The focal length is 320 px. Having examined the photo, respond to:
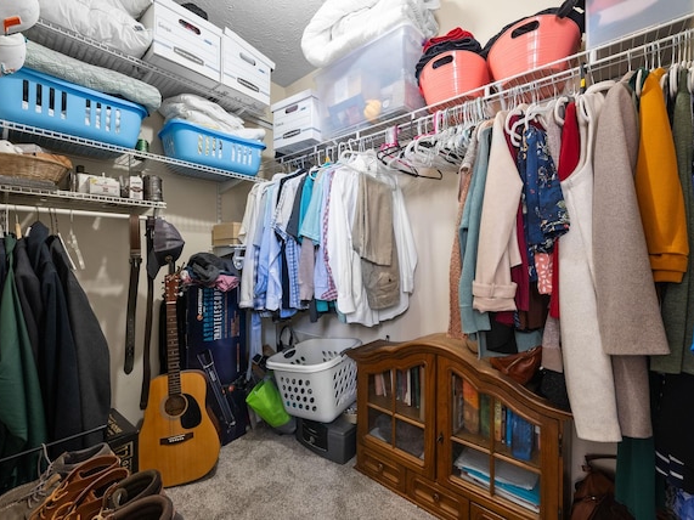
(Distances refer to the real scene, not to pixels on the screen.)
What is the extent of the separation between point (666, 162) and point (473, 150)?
49 cm

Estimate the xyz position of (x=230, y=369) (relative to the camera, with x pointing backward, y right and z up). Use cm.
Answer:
(-192, -71, -66)

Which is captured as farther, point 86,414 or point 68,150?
point 68,150

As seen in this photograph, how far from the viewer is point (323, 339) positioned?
82.5 inches

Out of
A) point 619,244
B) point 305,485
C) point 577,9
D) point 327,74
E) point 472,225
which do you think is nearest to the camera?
point 619,244

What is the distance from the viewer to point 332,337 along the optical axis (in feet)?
7.14

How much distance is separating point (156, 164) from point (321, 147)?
101 cm

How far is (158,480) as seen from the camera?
2.90 ft

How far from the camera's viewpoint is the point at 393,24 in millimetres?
1526

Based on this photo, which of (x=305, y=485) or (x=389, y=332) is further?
(x=389, y=332)

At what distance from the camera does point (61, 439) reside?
1.13 metres

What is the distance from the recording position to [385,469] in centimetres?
153

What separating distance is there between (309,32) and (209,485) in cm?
234

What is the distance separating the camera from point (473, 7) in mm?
1699

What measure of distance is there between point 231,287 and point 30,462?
1059 mm

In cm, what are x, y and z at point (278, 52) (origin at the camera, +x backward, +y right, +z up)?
(-223, -48, 145)

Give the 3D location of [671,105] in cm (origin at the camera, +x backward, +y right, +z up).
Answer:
(-90, 86, 41)

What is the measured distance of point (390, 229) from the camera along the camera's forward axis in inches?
66.5

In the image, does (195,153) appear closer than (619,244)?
No

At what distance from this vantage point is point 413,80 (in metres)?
1.58

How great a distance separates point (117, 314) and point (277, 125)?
1.48 m

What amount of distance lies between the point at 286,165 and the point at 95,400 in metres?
1.77

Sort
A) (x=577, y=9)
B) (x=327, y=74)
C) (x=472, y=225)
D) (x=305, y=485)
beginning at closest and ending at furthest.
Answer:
(x=472, y=225), (x=577, y=9), (x=305, y=485), (x=327, y=74)
